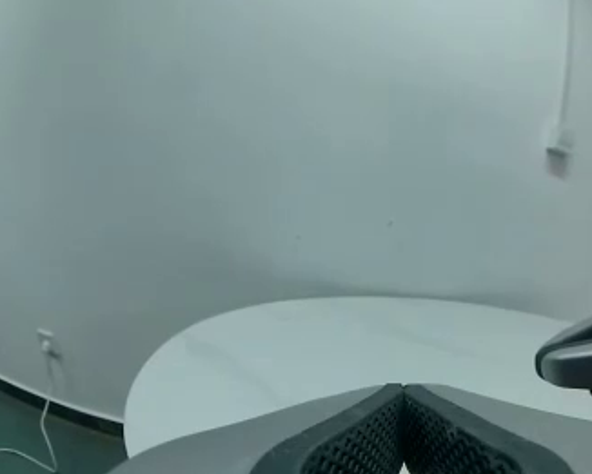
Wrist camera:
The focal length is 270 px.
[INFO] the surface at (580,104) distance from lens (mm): 554
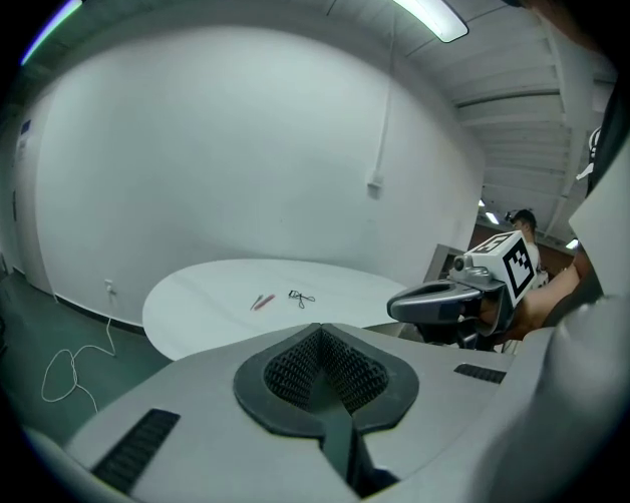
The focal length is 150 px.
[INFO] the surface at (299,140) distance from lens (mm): 703
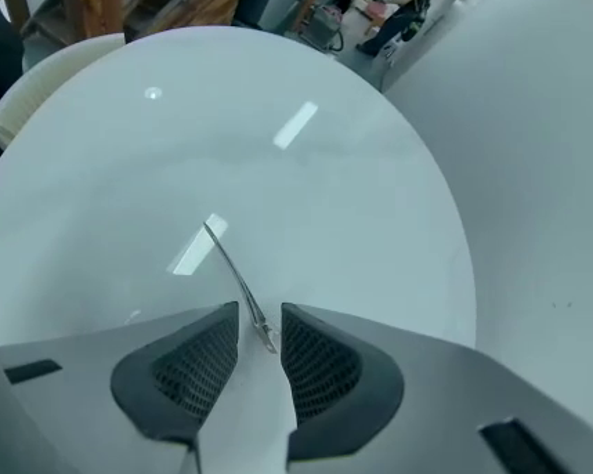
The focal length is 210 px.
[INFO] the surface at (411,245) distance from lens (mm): 232
